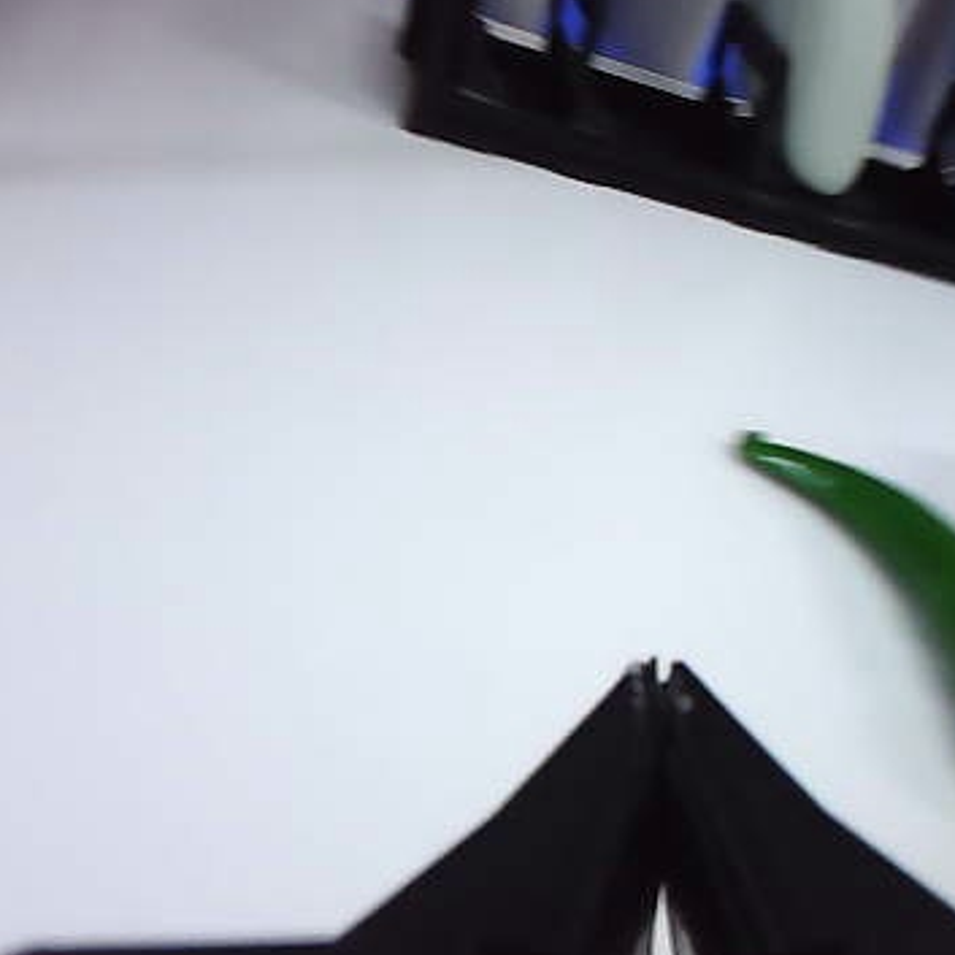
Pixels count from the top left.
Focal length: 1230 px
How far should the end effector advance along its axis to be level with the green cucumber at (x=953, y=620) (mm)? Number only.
195
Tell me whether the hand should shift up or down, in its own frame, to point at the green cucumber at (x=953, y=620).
down
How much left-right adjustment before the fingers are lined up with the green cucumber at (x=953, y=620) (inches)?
right 3.3
